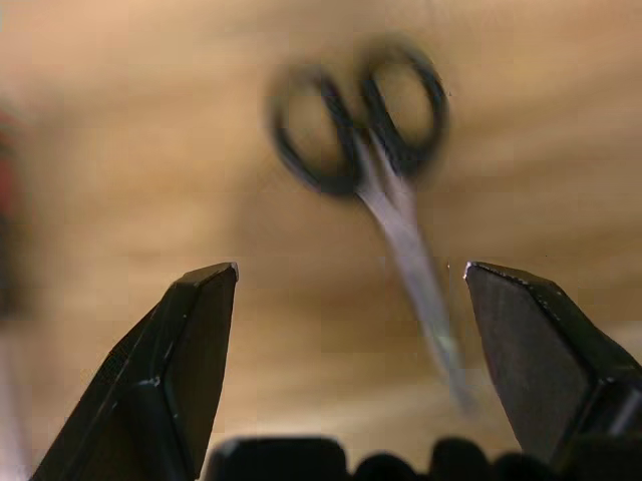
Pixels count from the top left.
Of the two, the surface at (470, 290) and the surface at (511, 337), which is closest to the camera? surface at (511, 337)
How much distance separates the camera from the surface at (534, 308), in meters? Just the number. 0.076
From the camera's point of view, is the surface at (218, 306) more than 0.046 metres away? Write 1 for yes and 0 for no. 1
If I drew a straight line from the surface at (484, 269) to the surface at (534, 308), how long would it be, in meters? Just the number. 0.023
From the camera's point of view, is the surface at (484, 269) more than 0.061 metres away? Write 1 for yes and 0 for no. 1
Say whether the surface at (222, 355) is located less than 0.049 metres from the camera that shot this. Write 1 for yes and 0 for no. 0
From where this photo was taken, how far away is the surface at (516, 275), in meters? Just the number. 0.087
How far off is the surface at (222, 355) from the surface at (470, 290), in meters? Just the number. 0.065
